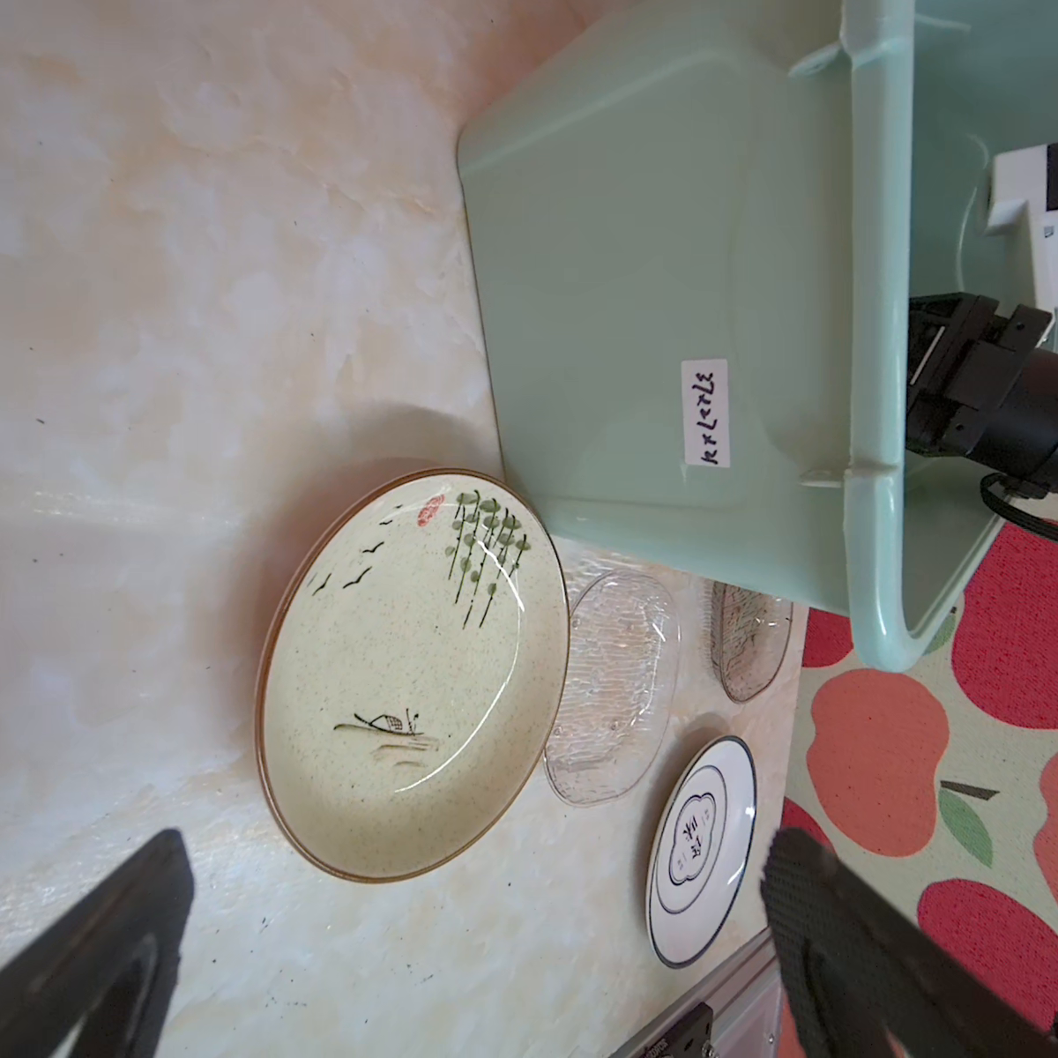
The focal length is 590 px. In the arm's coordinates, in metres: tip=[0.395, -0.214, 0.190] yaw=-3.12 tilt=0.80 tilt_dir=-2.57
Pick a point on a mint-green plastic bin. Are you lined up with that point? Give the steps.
Mint-green plastic bin: pixel (726, 182)
Spot straight below the gripper: (168, 632)
Gap right in the picture ≈ 0.134 m
Gap up in the picture ≈ 0.144 m
Picture right, in the arm's axes = (cos(yaw), sin(yaw)) = (cos(-3.12), sin(-3.12)) = (-1.000, -0.022)
Picture up, in the arm's axes = (-sin(yaw), cos(yaw)) = (0.022, -1.000)
Move = gap right * picture right + gap up * picture up = 0.134 * (-1.000, -0.022) + 0.144 * (0.022, -1.000) = (-0.131, -0.147) m
Target = tip + move = (0.395, -0.214) + (-0.131, -0.147) = (0.264, -0.361) m
Distance to move = sqrt((-0.131)^2 + (-0.147)^2) = 0.197 m
Lined up (within 0.02 m)? 0.197 >= 0.02, so no
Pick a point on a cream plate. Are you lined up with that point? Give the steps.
Cream plate: pixel (420, 633)
Spot straight below the gripper: (168, 632)
Gap right in the picture ≈ 0.114 m
Gap up in the picture ≈ -0.019 m
Picture right, in the arm's axes = (cos(yaw), sin(yaw)) = (cos(-3.12), sin(-3.12)) = (-1.000, -0.022)
Picture up, in the arm's axes = (-sin(yaw), cos(yaw)) = (0.022, -1.000)
Move = gap right * picture right + gap up * picture up = 0.114 * (-1.000, -0.022) + (-0.019) * (0.022, -1.000) = (-0.114, 0.016) m
Target = tip + move = (0.395, -0.214) + (-0.114, 0.016) = (0.281, -0.198) m
Distance to move = sqrt((-0.114)^2 + 0.016^2) = 0.115 m
Lined up (within 0.02 m)? 0.115 >= 0.02, so no
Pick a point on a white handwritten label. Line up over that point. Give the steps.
White handwritten label: pixel (702, 372)
Spot straight below the gripper: (168, 632)
Gap right in the picture ≈ 0.151 m
Gap up in the picture ≈ 0.091 m
Picture right, in the arm's axes = (cos(yaw), sin(yaw)) = (cos(-3.12), sin(-3.12)) = (-1.000, -0.022)
Picture up, in the arm's axes = (-sin(yaw), cos(yaw)) = (0.022, -1.000)
Move = gap right * picture right + gap up * picture up = 0.151 * (-1.000, -0.022) + 0.091 * (0.022, -1.000) = (-0.149, -0.094) m
Target = tip + move = (0.395, -0.214) + (-0.149, -0.094) = (0.246, -0.308) m
Distance to move = sqrt((-0.149)^2 + (-0.094)^2) = 0.176 m
Already lined up (within 0.02 m)? 0.176 >= 0.02, so no
